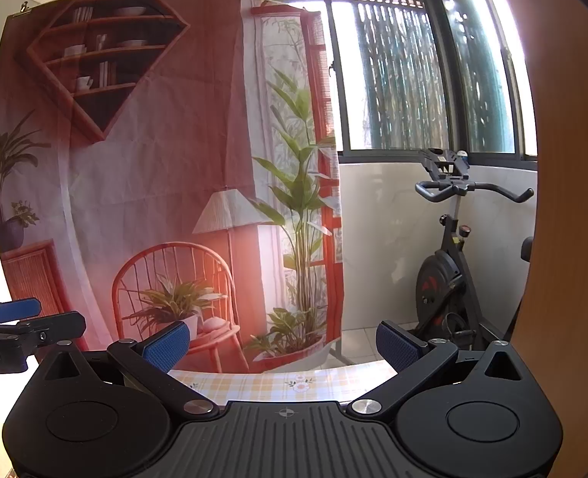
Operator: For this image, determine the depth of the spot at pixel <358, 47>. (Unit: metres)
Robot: 1.47 metres
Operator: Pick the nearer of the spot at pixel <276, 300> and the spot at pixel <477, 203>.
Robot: the spot at pixel <276, 300>
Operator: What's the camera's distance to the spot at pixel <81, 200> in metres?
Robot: 0.62 metres
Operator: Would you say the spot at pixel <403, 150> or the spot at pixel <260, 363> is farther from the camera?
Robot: the spot at pixel <403, 150>
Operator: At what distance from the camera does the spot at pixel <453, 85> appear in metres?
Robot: 1.40 metres
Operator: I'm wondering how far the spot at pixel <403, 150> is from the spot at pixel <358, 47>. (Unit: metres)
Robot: 0.72 metres
